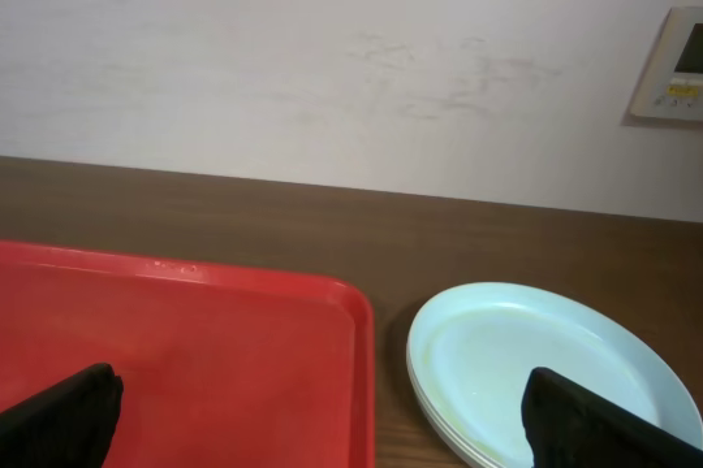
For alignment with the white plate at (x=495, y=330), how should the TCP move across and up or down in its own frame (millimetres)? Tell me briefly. You'd move 148 millimetres to the right and 154 millimetres down.
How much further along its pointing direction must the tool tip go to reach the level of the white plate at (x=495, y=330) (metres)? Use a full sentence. The gripper's remaining advance to be level with the white plate at (x=495, y=330) is 0.220 metres.
